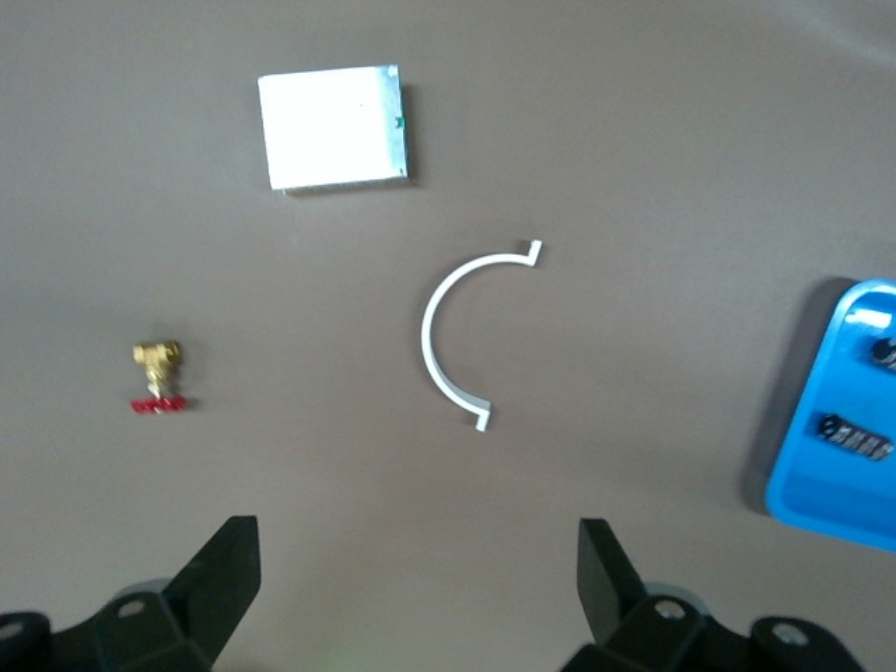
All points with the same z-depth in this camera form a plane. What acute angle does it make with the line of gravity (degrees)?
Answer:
roughly 81 deg
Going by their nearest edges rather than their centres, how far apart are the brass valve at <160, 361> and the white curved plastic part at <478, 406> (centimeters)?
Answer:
roughly 25.8 cm
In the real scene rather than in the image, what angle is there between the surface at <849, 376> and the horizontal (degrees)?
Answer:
roughly 1 deg
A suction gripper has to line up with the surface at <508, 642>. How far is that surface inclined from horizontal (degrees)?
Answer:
roughly 0 deg
